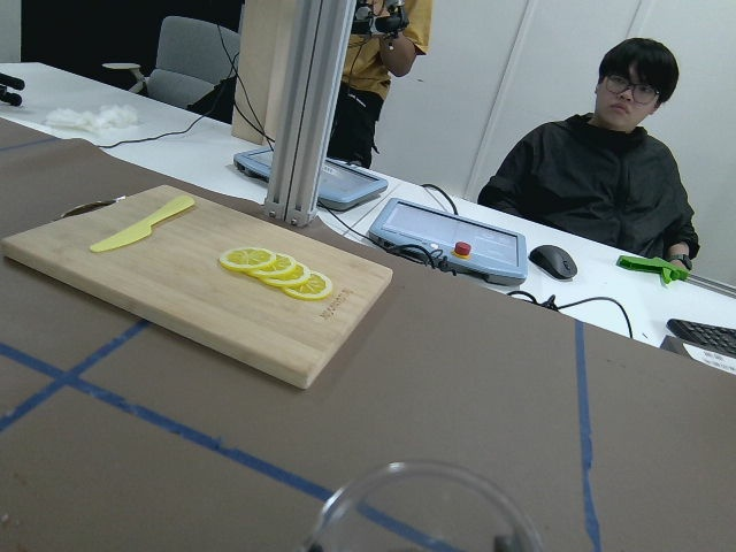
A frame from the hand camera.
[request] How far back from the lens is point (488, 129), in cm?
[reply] About 244.3 cm from the camera.
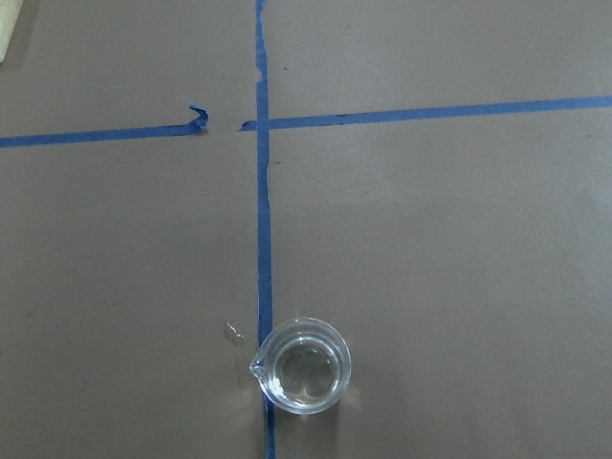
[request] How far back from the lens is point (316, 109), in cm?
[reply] About 37.4 cm from the camera.
